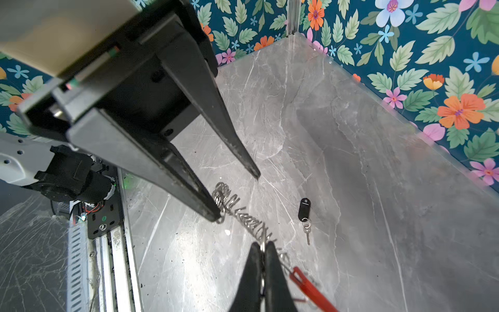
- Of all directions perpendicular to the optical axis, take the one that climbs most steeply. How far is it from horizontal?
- 29°
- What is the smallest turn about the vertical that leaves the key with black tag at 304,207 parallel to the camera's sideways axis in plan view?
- 85°
